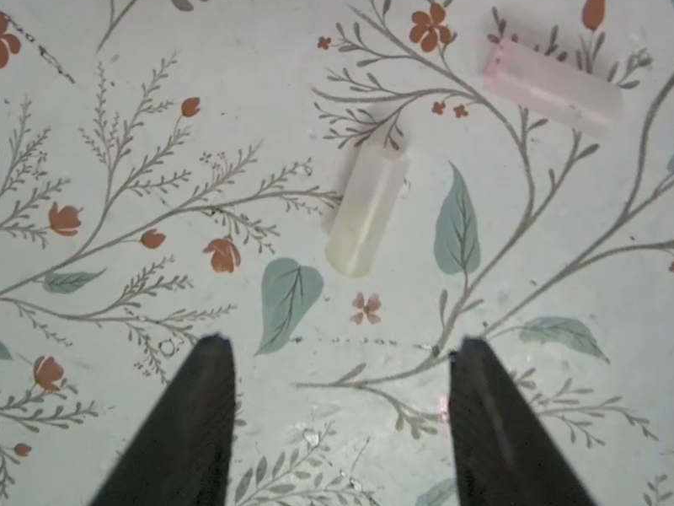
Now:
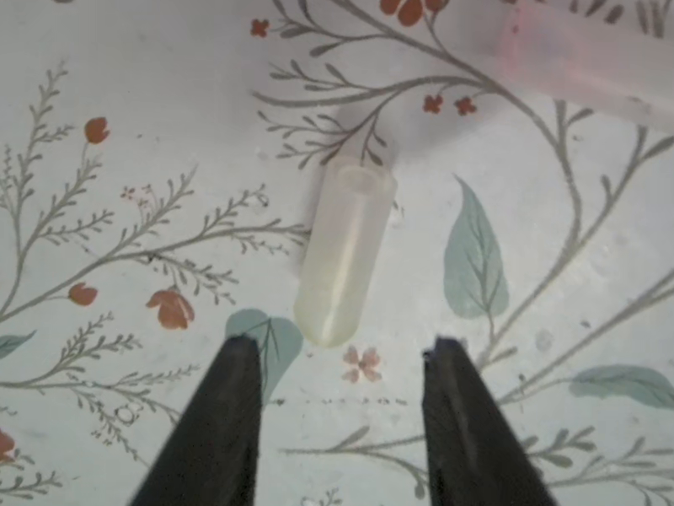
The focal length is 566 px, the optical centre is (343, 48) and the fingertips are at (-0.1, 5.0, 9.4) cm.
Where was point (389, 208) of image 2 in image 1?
[401, 183]
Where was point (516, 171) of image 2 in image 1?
[492, 162]
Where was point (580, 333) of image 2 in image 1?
[529, 289]
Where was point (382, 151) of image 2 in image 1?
[399, 139]
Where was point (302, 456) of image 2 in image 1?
[309, 390]
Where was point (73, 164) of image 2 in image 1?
[167, 131]
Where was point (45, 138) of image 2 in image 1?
[149, 110]
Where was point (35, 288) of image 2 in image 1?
[114, 232]
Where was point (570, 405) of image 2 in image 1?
[519, 349]
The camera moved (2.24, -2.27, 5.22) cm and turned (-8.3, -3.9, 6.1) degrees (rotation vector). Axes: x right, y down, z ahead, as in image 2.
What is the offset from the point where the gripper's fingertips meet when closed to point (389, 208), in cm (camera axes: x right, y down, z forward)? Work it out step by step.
Same point in image 1: (401, 183)
Lens distortion: small
Without the rotation = (401, 183) rotated by (8.3, 3.9, -6.1) degrees = (448, 91)
Disparity in y = 91 − 208 = -117 px
Pixels from centre = 91 − 48 = 43 px
Depth = (focal length × move down − pixels from centre × move ahead) ÷ disparity = (566 × (-2.27) − 43 × 5.22) ÷ (-117) = (-1284.82 − 224.46) ÷ (-117) = -1509.28 ÷ (-117) = 12.9 cm
Right of the camera ≈ 1.0 cm
Down from the camera ≈ 3.4 cm
Offset = (right, down, depth) − fingertips = (1.0, 3.4, 12.9) − (-0.1, 5.0, 9.4) = (1.1, -1.6, 3.5) cm
Between the fingers? no
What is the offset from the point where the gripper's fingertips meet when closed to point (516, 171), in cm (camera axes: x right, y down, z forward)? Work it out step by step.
Same point in image 1: (492, 162)
Lens distortion: small
Without the rotation = (492, 162) rotated by (8.3, 3.9, -6.1) degrees = (538, 62)
Disparity in y = 62 − 171 = -109 px
Pixels from centre = 62 − 48 = 14 px
Depth = (focal length × move down − pixels from centre × move ahead) ÷ disparity = (566 × (-2.27) − 14 × 5.22) ÷ (-109) = (-1284.82 − 73.08) ÷ (-109) = -1357.9 ÷ (-109) = 12.5 cm
Right of the camera ≈ 3.8 cm
Down from the camera ≈ 2.5 cm
Offset = (right, down, depth) − fingertips = (3.8, 2.5, 12.5) − (-0.1, 5.0, 9.4) = (3.9, -2.5, 3.1) cm
Between the fingers? no
